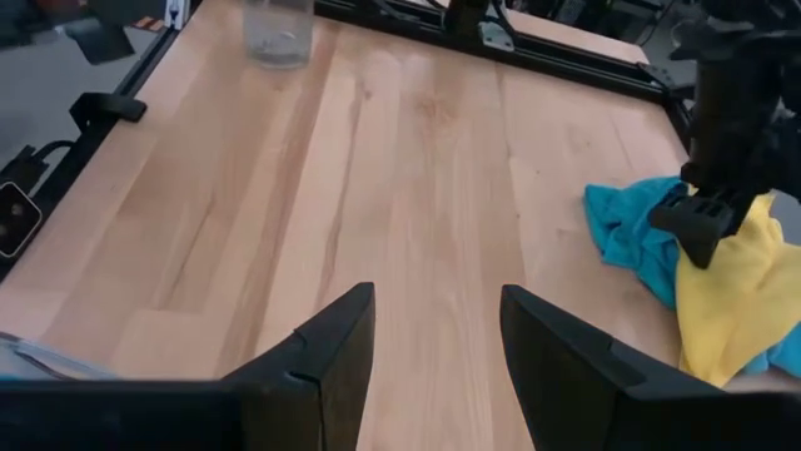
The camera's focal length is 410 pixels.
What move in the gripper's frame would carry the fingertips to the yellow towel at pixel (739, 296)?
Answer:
30.6cm to the right, 13.8cm down and 23.9cm forward
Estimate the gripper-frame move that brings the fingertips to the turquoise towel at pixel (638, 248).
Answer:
23.9cm to the right, 11.6cm down and 30.1cm forward
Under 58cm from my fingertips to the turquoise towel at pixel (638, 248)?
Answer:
yes
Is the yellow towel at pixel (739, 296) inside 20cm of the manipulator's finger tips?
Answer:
no
